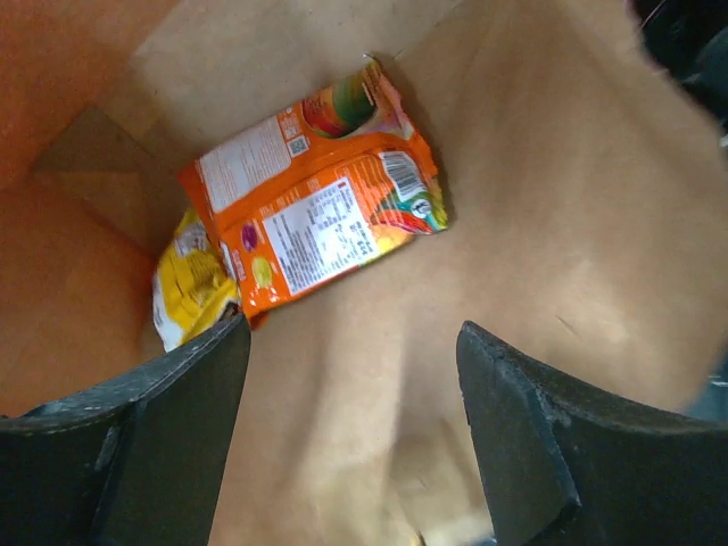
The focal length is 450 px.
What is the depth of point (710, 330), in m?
0.201
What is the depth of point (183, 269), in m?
0.285
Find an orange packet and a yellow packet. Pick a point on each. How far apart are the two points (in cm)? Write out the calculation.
Orange packet: pixel (313, 211), depth ≈ 26.5 cm
Yellow packet: pixel (188, 284), depth ≈ 27.8 cm
Difference in the image plane ≈ 9.1 cm
Depth difference = 27.8 - 26.5 = 1.3 cm
Straight-line distance = sqrt(difference in the image plane^2 + depth difference^2) = sqrt(9.1^2 + 1.3^2) = 9.2 cm
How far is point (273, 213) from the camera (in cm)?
27.1
